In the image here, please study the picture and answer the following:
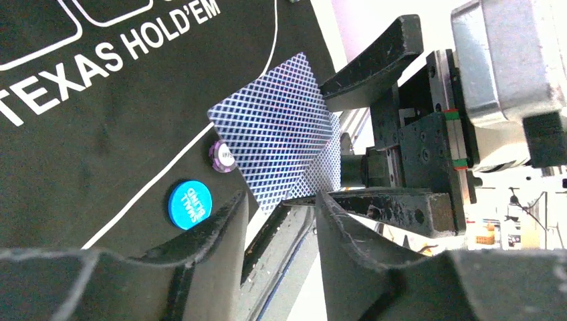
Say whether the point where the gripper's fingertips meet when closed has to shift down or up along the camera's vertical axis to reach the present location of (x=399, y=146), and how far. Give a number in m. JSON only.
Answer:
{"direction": "up", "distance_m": 0.028}

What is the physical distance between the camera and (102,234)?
0.228 m

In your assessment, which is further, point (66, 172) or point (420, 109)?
point (66, 172)

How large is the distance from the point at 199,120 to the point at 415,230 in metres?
0.244

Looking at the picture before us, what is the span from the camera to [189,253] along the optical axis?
0.070m

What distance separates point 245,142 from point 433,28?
0.632 metres

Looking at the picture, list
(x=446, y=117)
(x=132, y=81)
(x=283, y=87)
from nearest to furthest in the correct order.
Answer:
(x=446, y=117)
(x=283, y=87)
(x=132, y=81)

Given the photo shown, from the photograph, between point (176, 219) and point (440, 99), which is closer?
point (440, 99)

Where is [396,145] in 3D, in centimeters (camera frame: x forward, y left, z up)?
(19.5, -7.5, 1.1)

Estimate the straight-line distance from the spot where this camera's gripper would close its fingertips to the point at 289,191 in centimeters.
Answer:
2.2

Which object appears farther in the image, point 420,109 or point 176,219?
point 176,219

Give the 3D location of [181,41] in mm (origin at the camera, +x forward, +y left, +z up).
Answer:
(295, 108, 123)

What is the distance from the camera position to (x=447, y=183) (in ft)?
0.453

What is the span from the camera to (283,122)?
168 mm

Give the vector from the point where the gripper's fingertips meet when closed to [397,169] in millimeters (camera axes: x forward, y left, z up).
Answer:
(46, -79, 12)

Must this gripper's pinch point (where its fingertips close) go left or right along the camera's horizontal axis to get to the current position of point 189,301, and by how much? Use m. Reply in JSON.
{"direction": "left", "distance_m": 0.017}

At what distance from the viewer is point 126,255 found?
24.3 centimetres

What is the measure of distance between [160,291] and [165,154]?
24.7 cm

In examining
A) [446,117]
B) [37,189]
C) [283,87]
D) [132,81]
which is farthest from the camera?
[132,81]

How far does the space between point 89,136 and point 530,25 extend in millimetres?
265

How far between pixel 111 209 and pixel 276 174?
0.159 meters

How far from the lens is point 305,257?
47.2 centimetres

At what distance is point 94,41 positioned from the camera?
0.743 feet

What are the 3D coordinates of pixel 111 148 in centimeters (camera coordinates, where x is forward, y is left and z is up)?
(23.6, 14.4, 1.1)

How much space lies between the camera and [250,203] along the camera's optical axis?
376 millimetres

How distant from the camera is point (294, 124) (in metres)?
0.176

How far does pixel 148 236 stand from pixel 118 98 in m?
0.124
